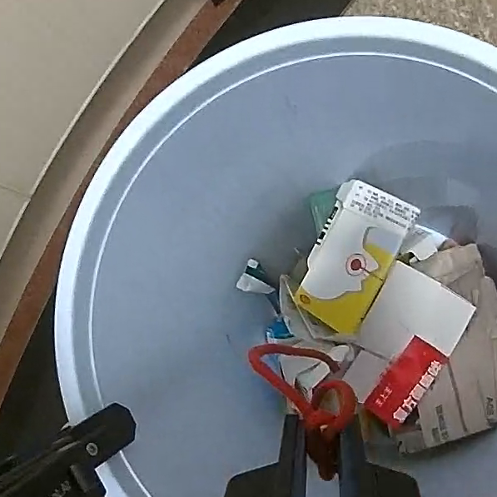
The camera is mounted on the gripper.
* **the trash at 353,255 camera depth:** 32cm
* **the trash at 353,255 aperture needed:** 5cm
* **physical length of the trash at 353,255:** 9cm
